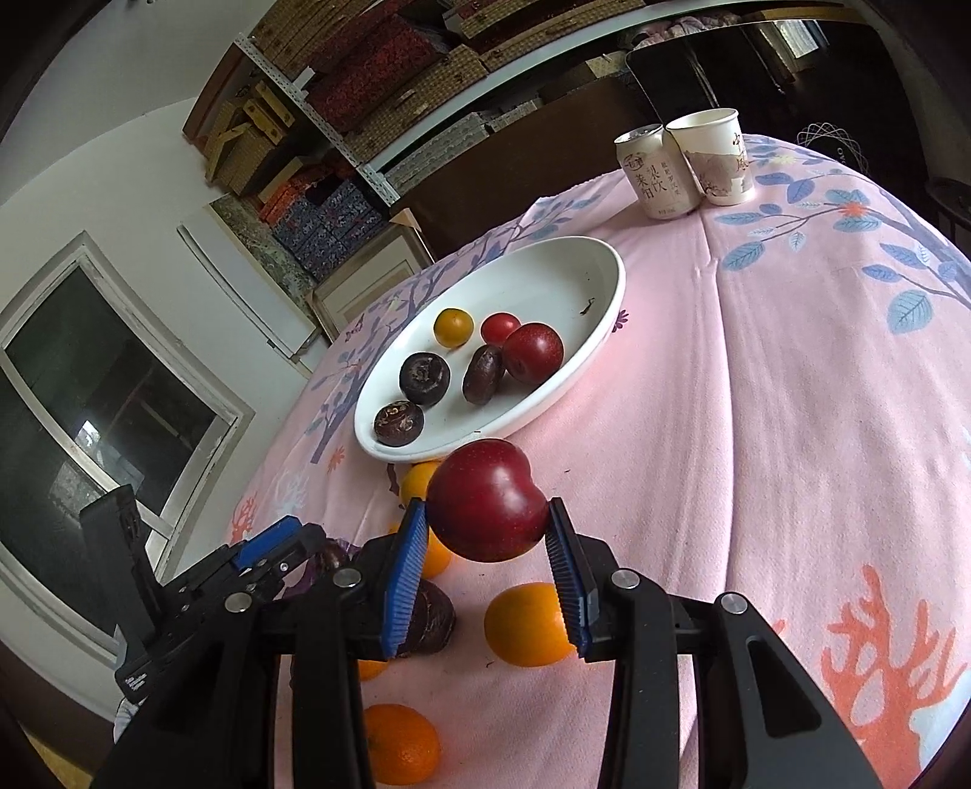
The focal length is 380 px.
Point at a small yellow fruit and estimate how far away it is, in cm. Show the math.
Pixel: (453, 324)
Opposite edges: (453, 308), (453, 348)
Size in the image = 348 - 308 = 40 px
True size ≈ 3.7 cm
Distance from the camera = focal length × true size / size in the image = 380 × 3.7 / 40 = 35.1 cm
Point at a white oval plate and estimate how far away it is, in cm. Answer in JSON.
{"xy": [551, 280], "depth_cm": 32.8}
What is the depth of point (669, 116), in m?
0.649
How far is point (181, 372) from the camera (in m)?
1.072
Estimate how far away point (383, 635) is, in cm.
6.0
